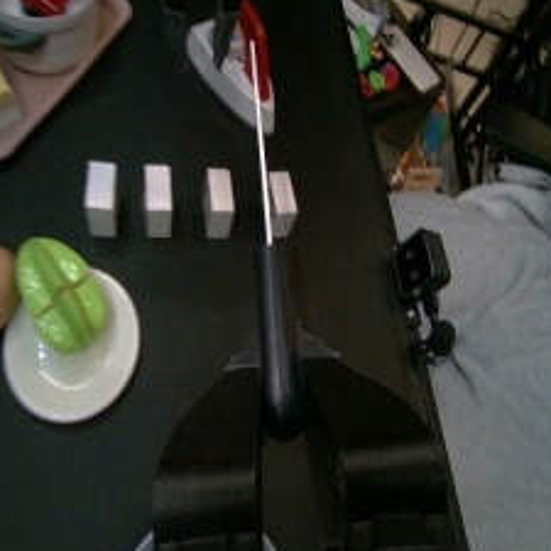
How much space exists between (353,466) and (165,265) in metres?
0.309

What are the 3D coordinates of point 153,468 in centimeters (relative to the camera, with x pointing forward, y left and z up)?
(29.6, 9.6, -11.4)

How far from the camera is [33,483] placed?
272mm

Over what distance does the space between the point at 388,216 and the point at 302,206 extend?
0.104 metres

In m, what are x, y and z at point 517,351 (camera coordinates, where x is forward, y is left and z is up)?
(0.466, -0.296, -0.070)

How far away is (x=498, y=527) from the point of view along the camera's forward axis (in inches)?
17.19

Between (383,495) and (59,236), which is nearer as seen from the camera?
(383,495)

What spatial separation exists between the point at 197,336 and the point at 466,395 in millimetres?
323

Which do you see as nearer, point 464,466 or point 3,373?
point 3,373

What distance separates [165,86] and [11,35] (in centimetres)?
14.2

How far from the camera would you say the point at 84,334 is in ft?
0.939

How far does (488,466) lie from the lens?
1.428 feet

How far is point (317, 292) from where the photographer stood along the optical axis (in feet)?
1.275

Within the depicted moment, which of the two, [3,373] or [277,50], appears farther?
[277,50]

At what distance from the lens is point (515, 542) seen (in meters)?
0.440

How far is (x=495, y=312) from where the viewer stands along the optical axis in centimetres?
47.8

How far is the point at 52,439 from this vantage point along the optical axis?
0.285 m
